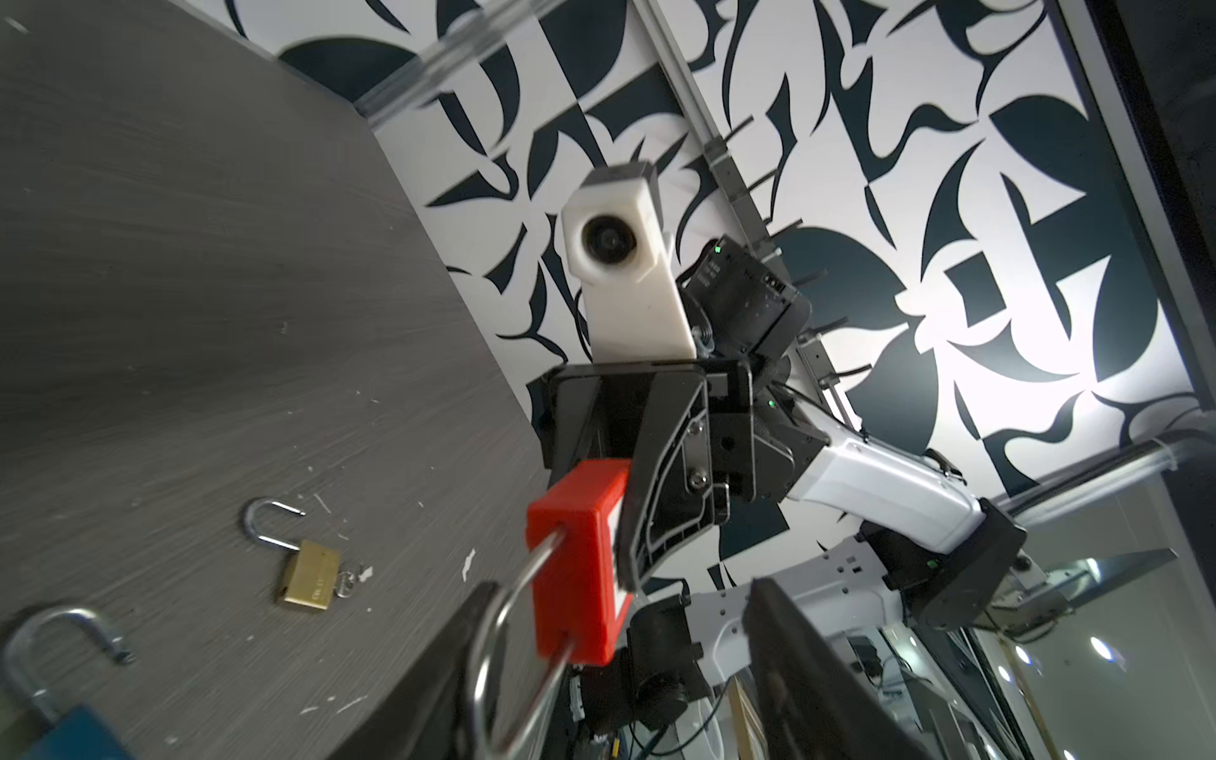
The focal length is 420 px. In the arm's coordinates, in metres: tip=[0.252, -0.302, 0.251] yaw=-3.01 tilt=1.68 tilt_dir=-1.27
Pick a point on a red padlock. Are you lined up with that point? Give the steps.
Red padlock: at (580, 600)
Spot straight below the gripper: below the image
Offset right in the image: about 0.001 m
Offset up in the image: about 0.011 m
Image right, in the arm's axes = (cos(yaw), sin(yaw)) = (cos(-3.01), sin(-3.01)) = (-0.991, -0.131)
Image up, in the arm's axes = (-sin(yaw), cos(yaw)) = (0.131, -0.991)
Move = offset right * image right + offset up * image up = 0.001 * (-0.991, -0.131) + 0.011 * (0.131, -0.991) = (0.000, -0.011) m
Goal = tip + move = (0.252, -0.302) + (0.000, -0.011) = (0.252, -0.313) m
Distance to move = sqrt(0.000^2 + (-0.011)^2) = 0.011 m
Lined up (within 0.02 m)? 0.011 < 0.02, so yes
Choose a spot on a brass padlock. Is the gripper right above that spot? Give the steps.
Brass padlock: at (314, 576)
Spot straight below the gripper: below the image
Offset right in the image: about -0.002 m
Offset up in the image: about 0.147 m
Image right, in the arm's axes = (cos(yaw), sin(yaw)) = (cos(-3.01), sin(-3.01)) = (-0.991, -0.131)
Image up, in the arm's axes = (-sin(yaw), cos(yaw)) = (0.131, -0.991)
Move = offset right * image right + offset up * image up = -0.002 * (-0.991, -0.131) + 0.147 * (0.131, -0.991) = (0.021, -0.145) m
Goal = tip + move = (0.252, -0.302) + (0.021, -0.145) = (0.273, -0.447) m
Distance to move = sqrt(0.021^2 + (-0.145)^2) = 0.147 m
Lined up (within 0.02 m)? 0.147 >= 0.02, so no
